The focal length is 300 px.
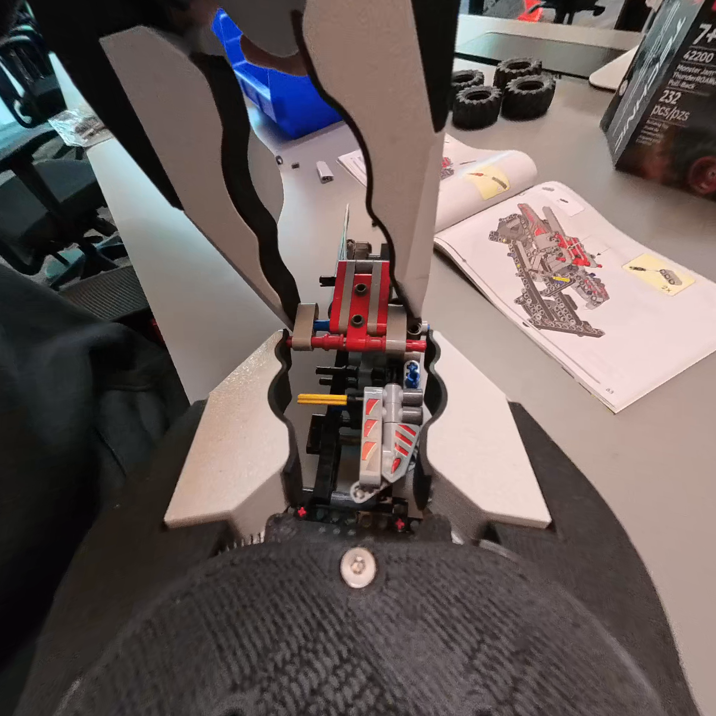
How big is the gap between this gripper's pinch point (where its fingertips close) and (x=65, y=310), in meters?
0.262

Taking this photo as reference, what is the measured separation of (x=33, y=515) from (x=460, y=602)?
0.211 m

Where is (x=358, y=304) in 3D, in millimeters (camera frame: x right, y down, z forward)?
(0, -22, 127)

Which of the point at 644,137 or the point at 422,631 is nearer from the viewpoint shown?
the point at 422,631

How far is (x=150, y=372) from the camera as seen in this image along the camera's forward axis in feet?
0.884

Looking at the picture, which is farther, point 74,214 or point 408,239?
point 74,214

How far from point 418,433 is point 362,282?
6.8cm

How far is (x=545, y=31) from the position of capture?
1.621ft

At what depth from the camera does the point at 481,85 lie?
0.387 meters

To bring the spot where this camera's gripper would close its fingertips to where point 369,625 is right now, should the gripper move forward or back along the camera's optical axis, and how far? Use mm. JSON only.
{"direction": "back", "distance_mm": 109}

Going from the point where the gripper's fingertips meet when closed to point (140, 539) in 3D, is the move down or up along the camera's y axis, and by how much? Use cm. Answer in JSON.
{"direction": "down", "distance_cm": 4.9}

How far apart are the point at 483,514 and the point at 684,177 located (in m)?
0.364

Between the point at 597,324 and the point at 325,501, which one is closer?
the point at 325,501

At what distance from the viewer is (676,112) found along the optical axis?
236 millimetres

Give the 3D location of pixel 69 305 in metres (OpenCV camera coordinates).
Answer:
(-0.247, -0.045, 0.256)

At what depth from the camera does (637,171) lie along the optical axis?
276mm

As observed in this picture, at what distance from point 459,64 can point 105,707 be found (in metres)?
0.704

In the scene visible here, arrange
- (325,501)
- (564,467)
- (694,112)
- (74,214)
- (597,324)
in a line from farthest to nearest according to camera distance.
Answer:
1. (74,214)
2. (694,112)
3. (597,324)
4. (325,501)
5. (564,467)

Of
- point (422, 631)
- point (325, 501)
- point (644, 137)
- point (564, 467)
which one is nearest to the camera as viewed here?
point (422, 631)

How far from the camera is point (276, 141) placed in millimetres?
433

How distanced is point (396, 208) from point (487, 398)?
0.064m

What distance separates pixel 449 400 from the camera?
0.090 m

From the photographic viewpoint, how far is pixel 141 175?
0.441 m

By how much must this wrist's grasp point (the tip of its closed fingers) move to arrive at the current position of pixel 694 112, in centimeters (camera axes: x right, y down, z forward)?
(25.6, -17.3, 7.6)

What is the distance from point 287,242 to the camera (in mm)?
306

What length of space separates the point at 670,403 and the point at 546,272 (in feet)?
0.381

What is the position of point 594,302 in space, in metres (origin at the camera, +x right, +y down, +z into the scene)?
(0.170, -0.040, 0.215)
